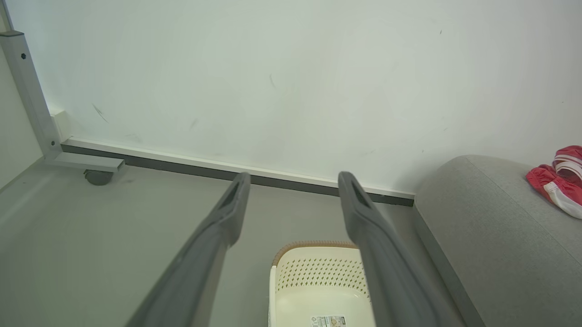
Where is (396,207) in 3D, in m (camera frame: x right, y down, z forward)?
(0.429, 0.144, 0.890)

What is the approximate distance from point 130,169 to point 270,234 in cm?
50.7

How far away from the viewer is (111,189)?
0.63 metres

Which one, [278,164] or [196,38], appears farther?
[278,164]

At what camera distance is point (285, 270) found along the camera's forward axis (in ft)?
1.63

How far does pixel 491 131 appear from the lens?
753 mm

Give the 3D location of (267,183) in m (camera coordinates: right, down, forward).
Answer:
(-0.089, 0.041, 0.808)

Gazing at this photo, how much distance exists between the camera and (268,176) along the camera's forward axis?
0.78m

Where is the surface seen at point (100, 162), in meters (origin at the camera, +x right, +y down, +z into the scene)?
(-0.544, -0.028, 0.602)

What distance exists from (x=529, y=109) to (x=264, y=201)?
0.97 metres

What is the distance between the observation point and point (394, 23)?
1.808ft

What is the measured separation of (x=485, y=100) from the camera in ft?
2.25

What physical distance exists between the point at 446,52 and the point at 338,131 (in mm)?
370

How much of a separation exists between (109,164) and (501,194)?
1048mm

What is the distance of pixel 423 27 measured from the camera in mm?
559

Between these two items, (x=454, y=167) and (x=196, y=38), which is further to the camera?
(x=454, y=167)

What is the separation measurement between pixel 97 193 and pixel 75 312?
331 mm

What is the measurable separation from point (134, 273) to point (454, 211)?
2.733 feet

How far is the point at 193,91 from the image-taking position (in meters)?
0.61

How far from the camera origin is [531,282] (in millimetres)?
404

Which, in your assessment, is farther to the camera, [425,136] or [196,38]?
[425,136]
